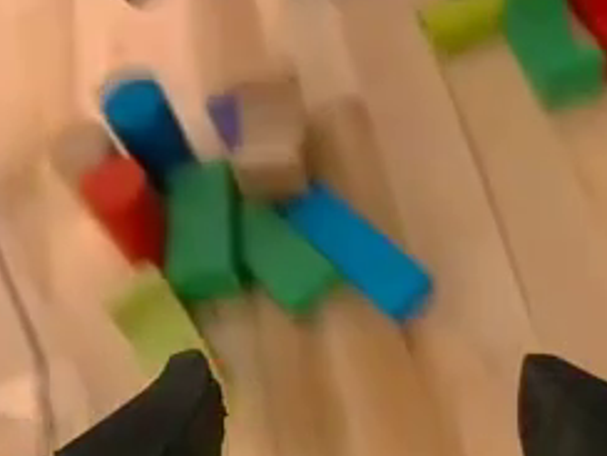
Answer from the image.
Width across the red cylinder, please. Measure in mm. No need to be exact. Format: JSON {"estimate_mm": 27}
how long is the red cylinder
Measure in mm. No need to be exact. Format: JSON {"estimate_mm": 53}
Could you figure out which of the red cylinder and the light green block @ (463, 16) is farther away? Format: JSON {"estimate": "light green block"}
